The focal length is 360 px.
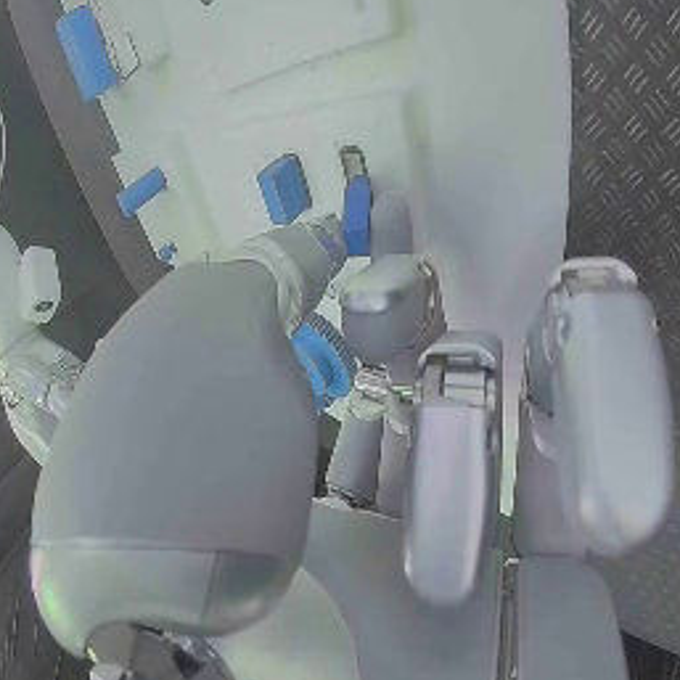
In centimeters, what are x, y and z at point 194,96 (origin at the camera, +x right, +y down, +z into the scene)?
(-8.5, -11.4, 17.8)

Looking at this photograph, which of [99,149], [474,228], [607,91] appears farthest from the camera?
[99,149]

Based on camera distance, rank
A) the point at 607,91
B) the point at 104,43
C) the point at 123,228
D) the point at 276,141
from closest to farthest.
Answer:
the point at 607,91
the point at 276,141
the point at 104,43
the point at 123,228

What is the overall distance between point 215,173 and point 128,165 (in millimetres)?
154

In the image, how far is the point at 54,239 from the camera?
88.5 centimetres

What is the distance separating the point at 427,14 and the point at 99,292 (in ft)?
4.17

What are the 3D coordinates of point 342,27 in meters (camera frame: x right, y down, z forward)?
(0.002, -0.083, 0.102)

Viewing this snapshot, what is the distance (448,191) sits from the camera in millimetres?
123

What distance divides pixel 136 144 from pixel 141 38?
124 millimetres

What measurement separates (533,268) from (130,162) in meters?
0.33

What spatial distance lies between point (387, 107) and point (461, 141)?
2.7 cm

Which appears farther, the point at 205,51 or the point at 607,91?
the point at 205,51

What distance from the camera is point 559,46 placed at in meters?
0.07

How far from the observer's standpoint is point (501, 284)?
132 millimetres

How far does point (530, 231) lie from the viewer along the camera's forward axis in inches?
4.42

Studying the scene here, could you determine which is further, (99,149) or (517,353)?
(99,149)

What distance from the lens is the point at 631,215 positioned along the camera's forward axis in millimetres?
90

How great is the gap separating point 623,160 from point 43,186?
127.9cm

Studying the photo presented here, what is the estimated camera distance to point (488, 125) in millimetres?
100

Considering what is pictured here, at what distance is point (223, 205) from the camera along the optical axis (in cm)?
22.4

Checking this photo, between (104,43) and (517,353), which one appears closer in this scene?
(517,353)

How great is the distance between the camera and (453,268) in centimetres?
14.2

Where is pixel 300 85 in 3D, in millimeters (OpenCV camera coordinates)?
(-16, -85, 134)
